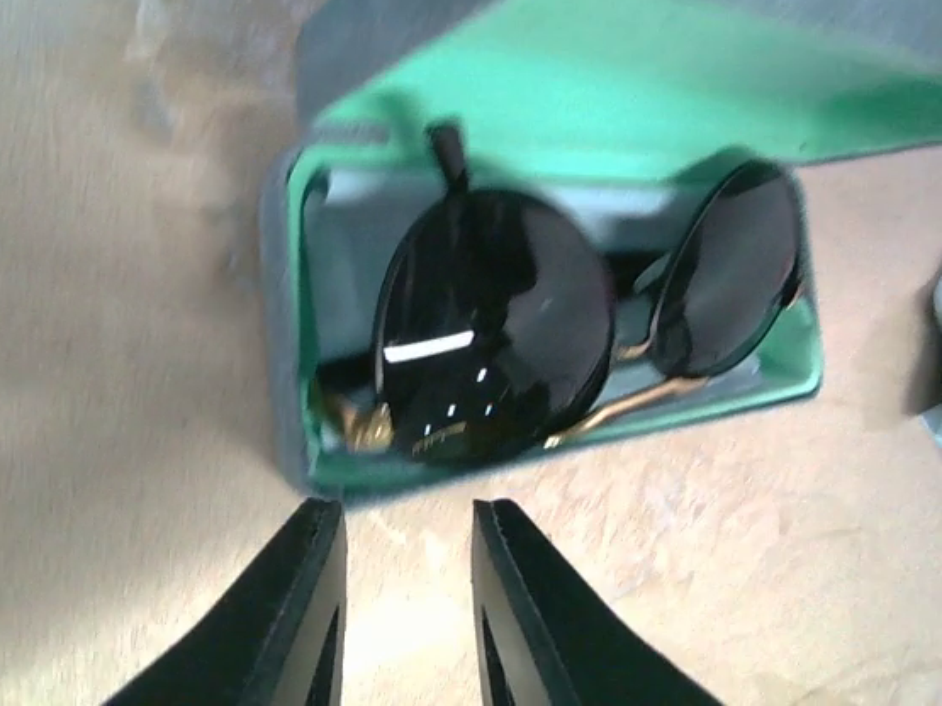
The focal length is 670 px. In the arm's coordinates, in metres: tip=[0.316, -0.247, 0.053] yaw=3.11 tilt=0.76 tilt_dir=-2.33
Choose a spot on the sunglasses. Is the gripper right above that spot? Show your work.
Sunglasses: pixel (493, 316)
Spot straight below the gripper: (336, 506)
Error right in the picture ≈ 0.021 m
Error up in the picture ≈ 0.033 m
Picture right, in the arm's axes = (cos(yaw), sin(yaw)) = (cos(3.11), sin(3.11)) = (-1.000, 0.032)
Picture up, in the arm's axes = (-sin(yaw), cos(yaw)) = (-0.032, -1.000)
Move = error right × picture right + error up × picture up = 0.021 × (-1.000, 0.032) + 0.033 × (-0.032, -1.000) = (-0.022, -0.032) m
Target = tip + move = (0.316, -0.247) + (-0.022, -0.032) = (0.294, -0.279) m
Distance to move = √((-0.022)² + (-0.032)²) = 0.039 m
Lined up (within 0.02 m)? 0.039 ≥ 0.02, so no
